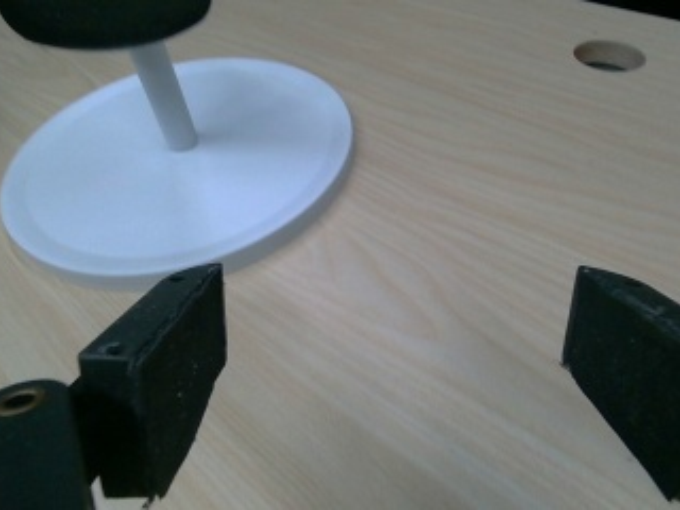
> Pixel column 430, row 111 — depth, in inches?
11.9 inches.
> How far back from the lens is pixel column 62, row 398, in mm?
62 millimeters.
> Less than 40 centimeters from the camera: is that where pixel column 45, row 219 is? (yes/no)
Yes.
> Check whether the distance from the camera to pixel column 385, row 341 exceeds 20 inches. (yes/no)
No.
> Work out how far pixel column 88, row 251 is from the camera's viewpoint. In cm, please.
23.2 centimeters.
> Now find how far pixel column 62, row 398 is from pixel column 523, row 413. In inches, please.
6.3 inches.
